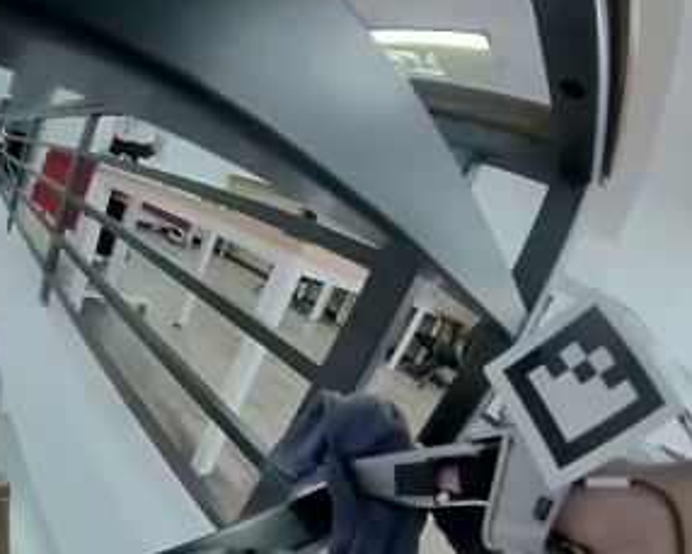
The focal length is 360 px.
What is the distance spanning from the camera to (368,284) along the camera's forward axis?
495mm

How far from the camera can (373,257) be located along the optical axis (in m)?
0.51

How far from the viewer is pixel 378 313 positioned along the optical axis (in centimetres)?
48.4

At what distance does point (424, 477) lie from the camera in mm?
204

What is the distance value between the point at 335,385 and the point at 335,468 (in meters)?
0.24

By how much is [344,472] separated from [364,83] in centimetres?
24.7

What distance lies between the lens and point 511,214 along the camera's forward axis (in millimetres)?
4135

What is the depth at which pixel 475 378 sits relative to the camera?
0.40m

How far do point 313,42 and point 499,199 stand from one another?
447.3 cm

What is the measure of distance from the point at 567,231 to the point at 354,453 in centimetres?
31.0

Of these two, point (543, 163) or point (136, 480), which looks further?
point (136, 480)

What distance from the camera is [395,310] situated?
1.559ft

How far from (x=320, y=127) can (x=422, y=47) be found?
3.90 meters

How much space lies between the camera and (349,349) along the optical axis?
0.49 meters

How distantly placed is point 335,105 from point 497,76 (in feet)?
14.99

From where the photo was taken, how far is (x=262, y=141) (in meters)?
0.16

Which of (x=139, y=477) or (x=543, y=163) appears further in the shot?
(x=139, y=477)

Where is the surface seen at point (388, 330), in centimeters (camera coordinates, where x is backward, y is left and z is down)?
(-47.7, -5.5, 6.7)

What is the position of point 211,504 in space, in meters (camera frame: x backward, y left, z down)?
(-0.577, 0.245, 0.435)

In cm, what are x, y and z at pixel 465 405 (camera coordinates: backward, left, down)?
(-39.8, -13.8, 13.7)
